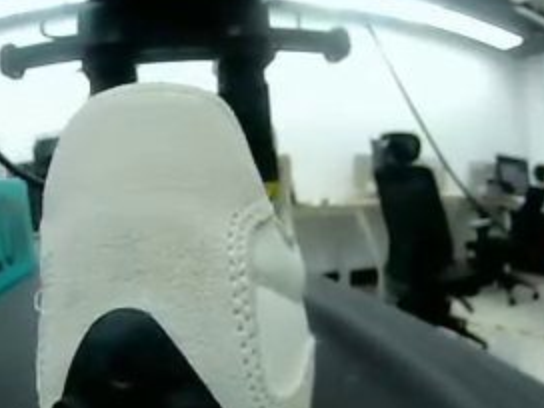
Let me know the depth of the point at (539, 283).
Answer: 3.281 metres.
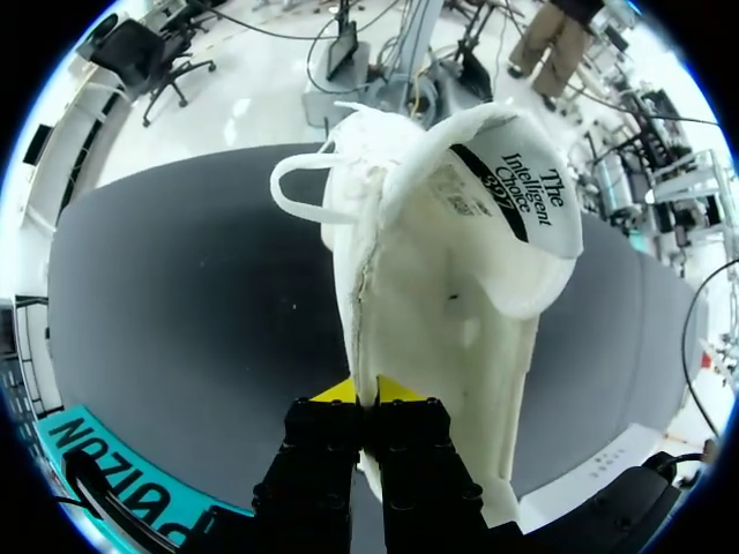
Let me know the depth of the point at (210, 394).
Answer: 0.175 metres.
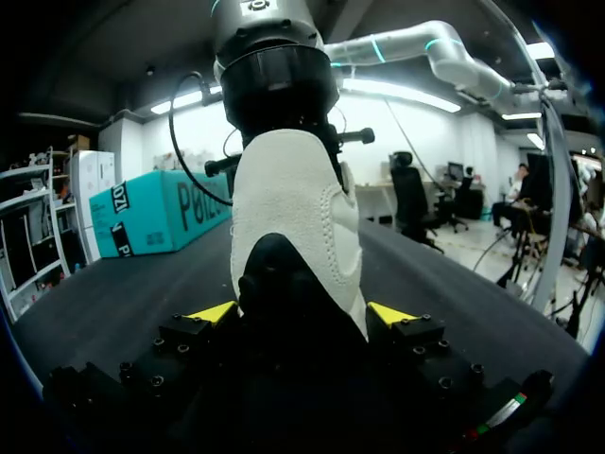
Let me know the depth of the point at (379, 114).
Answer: 2.985 metres.
